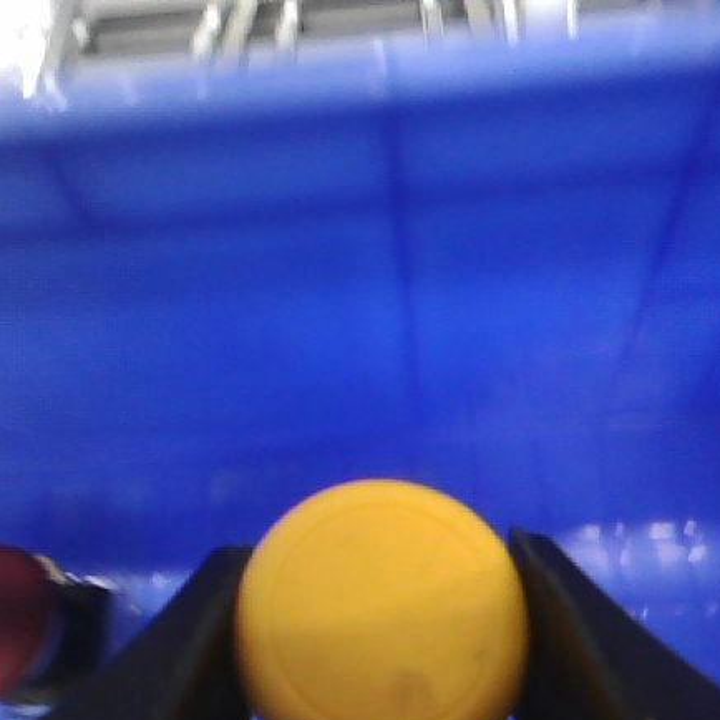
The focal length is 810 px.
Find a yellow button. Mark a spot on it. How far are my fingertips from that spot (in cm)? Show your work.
Where the fingertips would meet: pixel (385, 603), depth ≈ 11.7 cm
Yellow button: pixel (382, 622), depth ≈ 10.1 cm
Ahead = object depth − fingertip depth = 10.1 − 11.7 = -1.6 cm
Right of the fingertips ≈ -0.1 cm
Down from the fingertips ≈ -0.2 cm
Straight-line distance = √(ahead² + right² + down²) = √((-1.6)² + (-0.1)² + (-0.2)²) = 1.6 cm
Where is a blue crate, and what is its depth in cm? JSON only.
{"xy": [574, 286], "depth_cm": 22.4}
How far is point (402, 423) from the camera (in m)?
0.290
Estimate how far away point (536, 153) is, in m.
0.181
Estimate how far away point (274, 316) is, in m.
0.228
